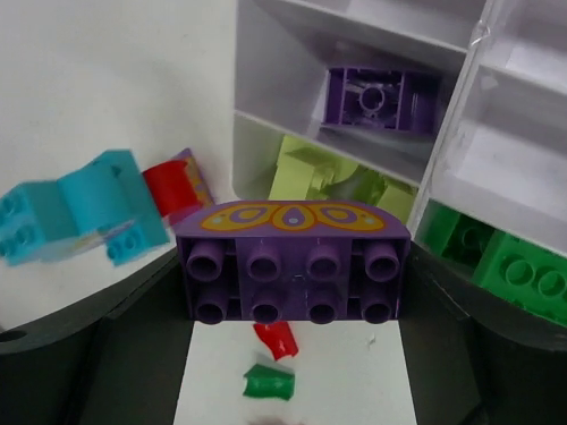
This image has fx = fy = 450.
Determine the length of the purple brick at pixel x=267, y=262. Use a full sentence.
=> At its longest, the purple brick at pixel x=267, y=262 measures roughly 2.3 inches.
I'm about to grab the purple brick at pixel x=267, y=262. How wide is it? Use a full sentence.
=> A gripper closing on the purple brick at pixel x=267, y=262 needs an opening of about 1.4 inches.
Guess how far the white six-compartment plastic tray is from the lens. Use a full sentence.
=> In this image, the depth of the white six-compartment plastic tray is roughly 8.6 inches.
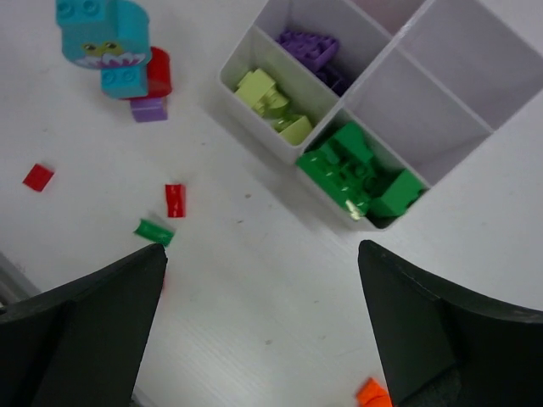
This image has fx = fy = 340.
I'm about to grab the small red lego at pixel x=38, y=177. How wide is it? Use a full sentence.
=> A gripper closing on the small red lego at pixel x=38, y=177 needs an opening of about 0.8 inches.
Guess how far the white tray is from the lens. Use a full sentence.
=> In this image, the depth of the white tray is roughly 10.0 inches.
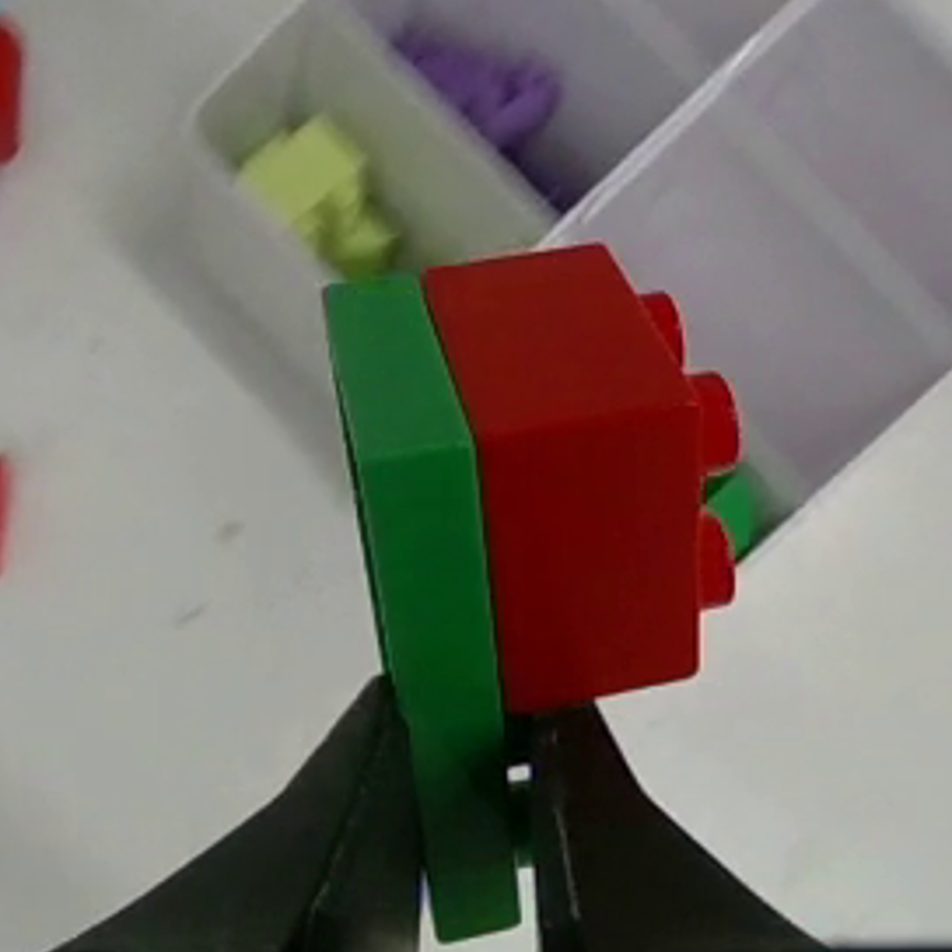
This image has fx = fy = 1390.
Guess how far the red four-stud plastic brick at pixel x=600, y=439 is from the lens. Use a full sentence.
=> In this image, the depth of the red four-stud plastic brick at pixel x=600, y=439 is roughly 4.6 inches.
